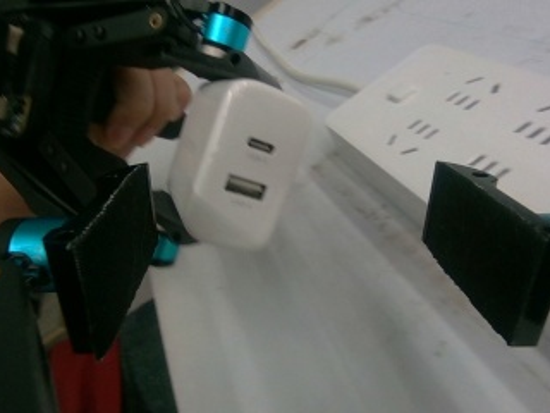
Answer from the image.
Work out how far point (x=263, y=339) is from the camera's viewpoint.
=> About 19.5 cm.
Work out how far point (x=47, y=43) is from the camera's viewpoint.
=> About 14.3 cm.
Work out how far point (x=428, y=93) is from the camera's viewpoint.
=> About 21.2 cm.
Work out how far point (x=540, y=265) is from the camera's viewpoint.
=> About 7.5 cm.
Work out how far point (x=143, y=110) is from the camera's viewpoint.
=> About 19.4 cm.
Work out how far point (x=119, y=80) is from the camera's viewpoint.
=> About 18.3 cm.
